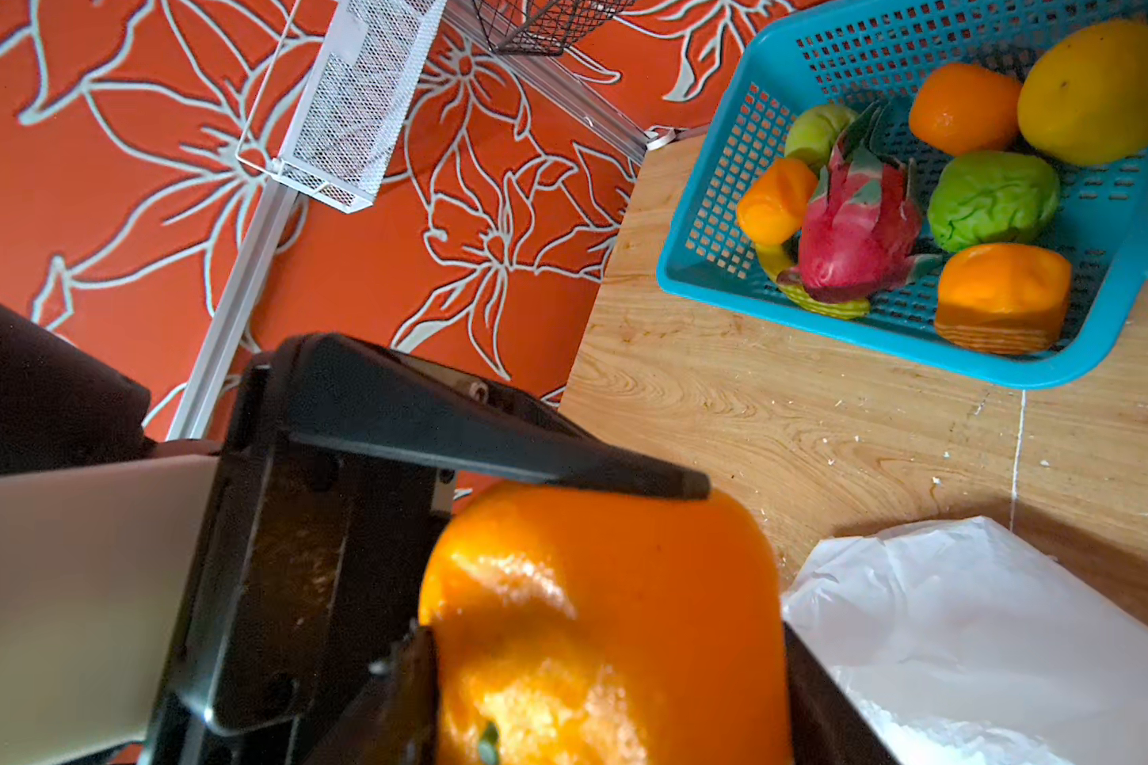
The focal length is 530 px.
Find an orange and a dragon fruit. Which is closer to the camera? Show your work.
Orange: at (599, 612), depth ≈ 7.2 cm
Dragon fruit: at (863, 219), depth ≈ 38.8 cm
Depths: 7.2 < 38.8
Answer: orange
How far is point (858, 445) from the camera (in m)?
0.427
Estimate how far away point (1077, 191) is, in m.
0.360
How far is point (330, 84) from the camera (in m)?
0.492
